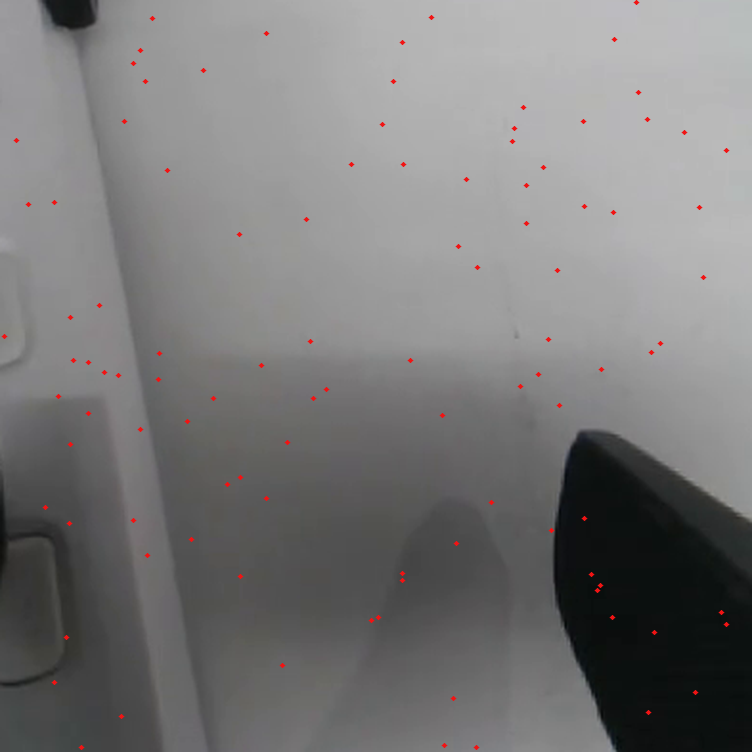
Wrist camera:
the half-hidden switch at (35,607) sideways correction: left: 3.2 cm
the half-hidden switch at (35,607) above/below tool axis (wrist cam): down: 0.9 cm
